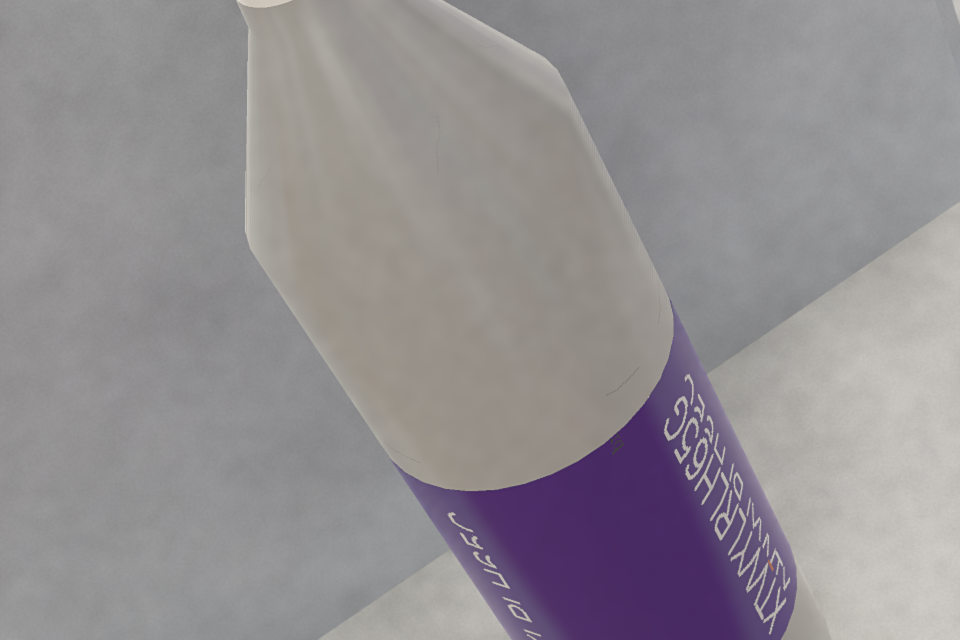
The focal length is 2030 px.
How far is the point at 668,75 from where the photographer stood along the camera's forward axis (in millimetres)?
664

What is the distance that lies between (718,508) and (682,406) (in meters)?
0.038

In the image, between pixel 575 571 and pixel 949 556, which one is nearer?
pixel 575 571

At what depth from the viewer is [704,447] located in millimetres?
551

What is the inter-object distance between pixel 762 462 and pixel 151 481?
20.9cm

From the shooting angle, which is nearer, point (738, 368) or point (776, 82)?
point (776, 82)

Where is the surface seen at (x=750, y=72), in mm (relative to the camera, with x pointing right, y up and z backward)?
(90, 83, -678)

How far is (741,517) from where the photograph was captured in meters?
0.572

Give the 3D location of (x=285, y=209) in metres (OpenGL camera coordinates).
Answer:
(-0.046, 0.026, -0.478)

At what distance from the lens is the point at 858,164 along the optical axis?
2.361 ft

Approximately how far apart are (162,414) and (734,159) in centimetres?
21.2

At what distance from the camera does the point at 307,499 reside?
693 mm

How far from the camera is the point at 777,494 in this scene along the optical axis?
0.690 meters

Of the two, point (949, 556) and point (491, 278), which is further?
point (949, 556)

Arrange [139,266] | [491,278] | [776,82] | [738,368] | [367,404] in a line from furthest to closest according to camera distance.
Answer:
1. [738,368]
2. [776,82]
3. [139,266]
4. [367,404]
5. [491,278]

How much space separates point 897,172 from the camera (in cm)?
73.0

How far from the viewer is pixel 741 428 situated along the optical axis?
0.717 meters

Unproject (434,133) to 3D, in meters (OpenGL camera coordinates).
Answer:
(-0.010, 0.043, -0.465)

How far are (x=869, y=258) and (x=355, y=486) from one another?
0.208 m

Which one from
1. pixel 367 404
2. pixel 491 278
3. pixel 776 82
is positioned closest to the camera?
pixel 491 278

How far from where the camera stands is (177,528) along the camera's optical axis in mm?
676

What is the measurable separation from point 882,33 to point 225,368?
0.820 ft

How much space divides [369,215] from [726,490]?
15.2cm
